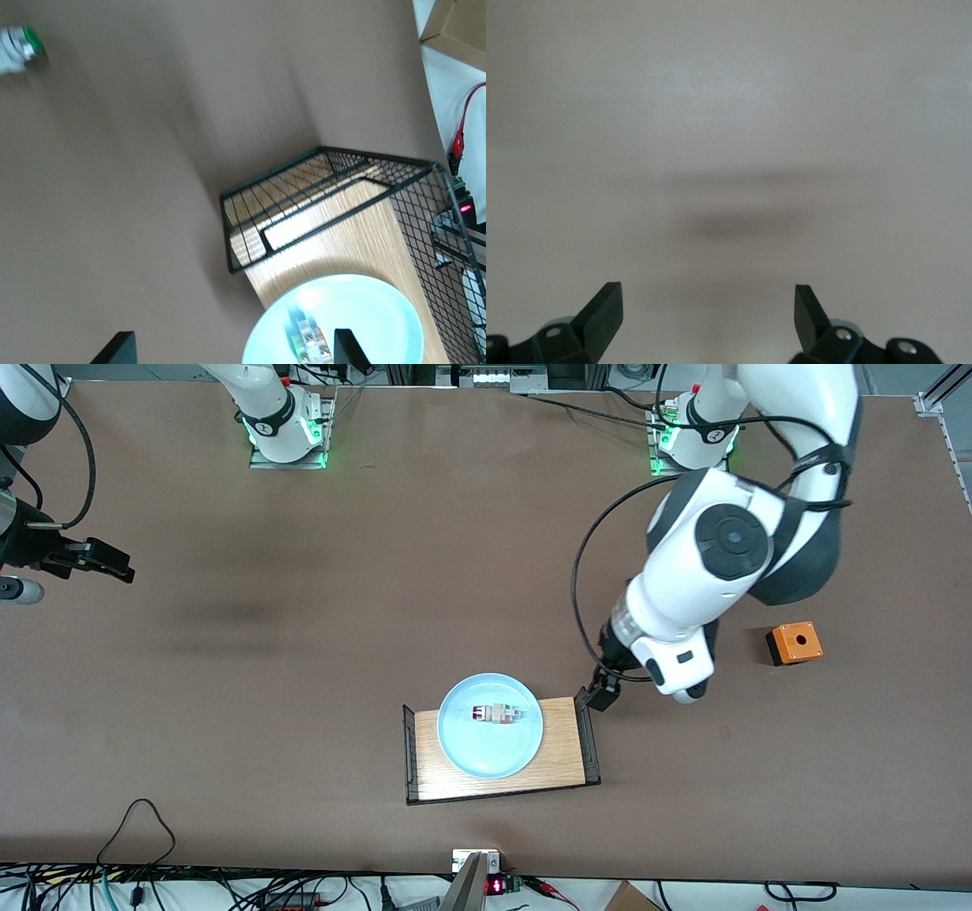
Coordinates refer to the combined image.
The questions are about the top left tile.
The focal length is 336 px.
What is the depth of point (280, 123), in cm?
44.4
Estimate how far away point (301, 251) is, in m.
0.322
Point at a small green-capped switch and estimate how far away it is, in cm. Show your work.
Position in the image: (5, 47)
Edge pixels: (12, 26), (12, 73)
Size in pixels = 73 - 26 = 47 px
Physical size ~ 4.9 cm
Distance from the camera = focal length * physical size / size in pixels = 336 * 4.9 / 47 = 35.0 cm
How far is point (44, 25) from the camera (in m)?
0.380
